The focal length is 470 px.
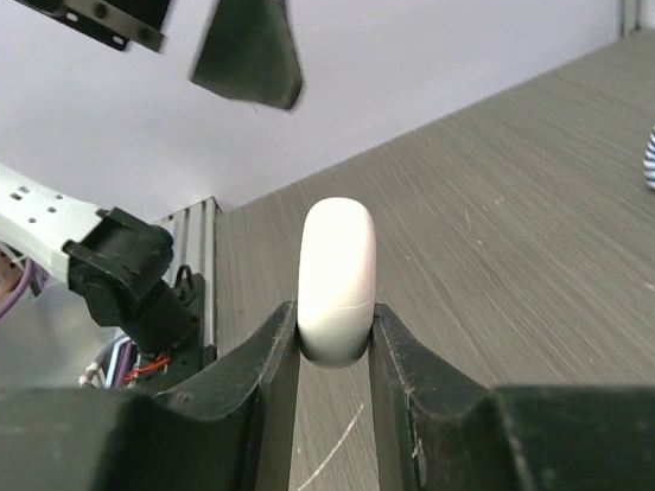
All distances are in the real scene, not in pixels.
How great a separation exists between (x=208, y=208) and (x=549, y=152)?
0.49 metres

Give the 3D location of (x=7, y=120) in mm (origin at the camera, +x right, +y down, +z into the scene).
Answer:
(-433, -170, 643)

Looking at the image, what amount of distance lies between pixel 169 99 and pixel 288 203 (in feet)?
0.74

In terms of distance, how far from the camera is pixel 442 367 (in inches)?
3.54

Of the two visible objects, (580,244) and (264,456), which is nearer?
(264,456)

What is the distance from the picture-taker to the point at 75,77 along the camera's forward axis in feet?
2.06

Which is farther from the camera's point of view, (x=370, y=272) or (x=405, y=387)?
(x=370, y=272)

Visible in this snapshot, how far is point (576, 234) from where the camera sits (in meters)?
0.42

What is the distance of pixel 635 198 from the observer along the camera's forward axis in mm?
423

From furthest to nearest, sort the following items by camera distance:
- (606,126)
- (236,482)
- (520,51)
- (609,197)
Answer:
(520,51) → (606,126) → (609,197) → (236,482)

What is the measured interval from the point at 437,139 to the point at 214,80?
1.607ft

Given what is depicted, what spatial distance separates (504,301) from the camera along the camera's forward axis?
1.272 ft

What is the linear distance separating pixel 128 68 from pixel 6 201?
0.31 meters

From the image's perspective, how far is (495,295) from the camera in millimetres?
396

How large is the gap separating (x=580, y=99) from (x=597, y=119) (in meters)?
0.06

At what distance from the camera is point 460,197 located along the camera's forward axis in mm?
523

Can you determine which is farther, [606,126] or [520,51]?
[520,51]

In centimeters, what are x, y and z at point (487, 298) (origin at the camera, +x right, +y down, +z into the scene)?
(13.8, 4.6, 39.8)

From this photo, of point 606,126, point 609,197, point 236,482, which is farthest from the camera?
point 606,126

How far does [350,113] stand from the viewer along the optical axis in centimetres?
72.4

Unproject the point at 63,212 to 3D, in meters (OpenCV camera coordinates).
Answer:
(-0.231, -0.028, 0.413)

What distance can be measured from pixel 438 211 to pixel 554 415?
1.642 feet

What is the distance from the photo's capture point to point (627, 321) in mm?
331
